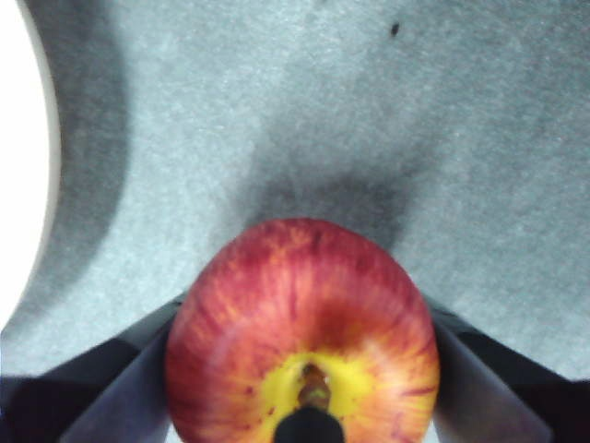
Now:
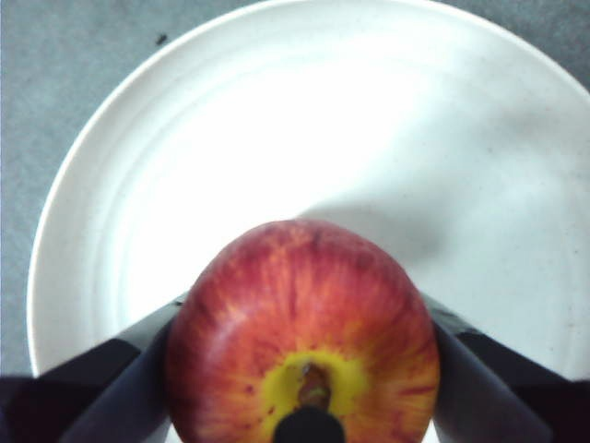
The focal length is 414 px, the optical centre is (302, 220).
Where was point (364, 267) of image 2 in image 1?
moved
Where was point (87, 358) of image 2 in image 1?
on the gripper
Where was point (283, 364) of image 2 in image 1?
moved
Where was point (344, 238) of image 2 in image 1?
moved
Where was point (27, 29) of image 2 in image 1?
out of view
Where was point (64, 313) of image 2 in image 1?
out of view
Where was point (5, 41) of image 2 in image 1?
out of view
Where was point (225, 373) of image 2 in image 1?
moved
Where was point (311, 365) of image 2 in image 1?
moved
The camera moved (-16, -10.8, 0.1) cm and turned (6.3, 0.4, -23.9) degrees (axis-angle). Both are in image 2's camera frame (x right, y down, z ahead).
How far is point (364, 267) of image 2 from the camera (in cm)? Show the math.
In image 1: it moved, so can't triangulate
Depth by eye ~ 9.1 cm
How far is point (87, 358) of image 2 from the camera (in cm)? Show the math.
In image 1: it moves with the camera, so can't triangulate
Depth by eye ~ 8.7 cm
